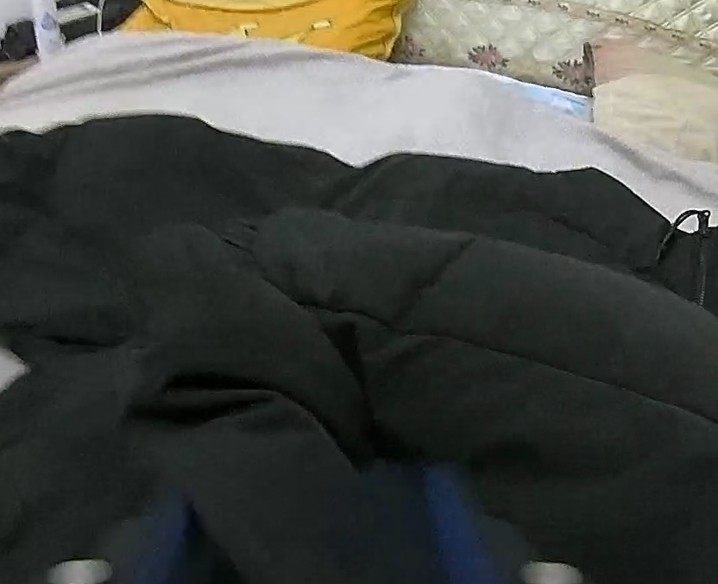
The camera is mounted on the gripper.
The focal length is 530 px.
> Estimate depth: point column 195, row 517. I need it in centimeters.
9.8 cm
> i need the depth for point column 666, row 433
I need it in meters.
0.104 m
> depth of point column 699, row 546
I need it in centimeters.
8.7 cm
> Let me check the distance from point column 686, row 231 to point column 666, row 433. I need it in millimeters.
272 mm
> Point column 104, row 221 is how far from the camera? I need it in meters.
0.272 m
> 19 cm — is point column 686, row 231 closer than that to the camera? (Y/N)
N
